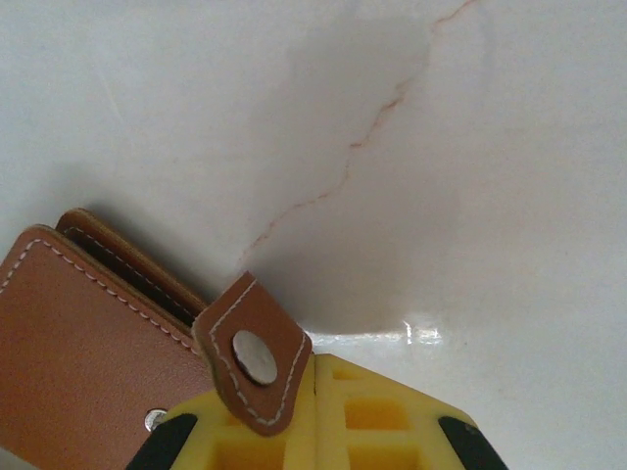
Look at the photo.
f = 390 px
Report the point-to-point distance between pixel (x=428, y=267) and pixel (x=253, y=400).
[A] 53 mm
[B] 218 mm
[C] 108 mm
A
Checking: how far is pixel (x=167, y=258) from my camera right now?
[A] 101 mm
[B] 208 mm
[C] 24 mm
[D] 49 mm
A
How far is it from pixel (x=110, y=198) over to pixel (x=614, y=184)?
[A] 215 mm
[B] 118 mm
B
